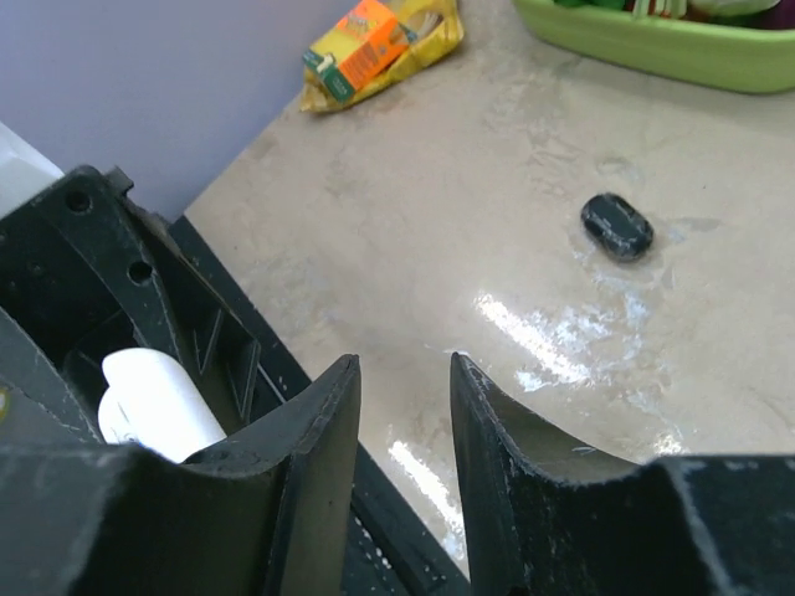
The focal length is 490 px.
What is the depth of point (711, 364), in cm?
34.7
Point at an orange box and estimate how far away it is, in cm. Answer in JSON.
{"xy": [345, 58], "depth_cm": 58.6}
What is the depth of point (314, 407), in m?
0.10
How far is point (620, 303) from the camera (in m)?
0.39
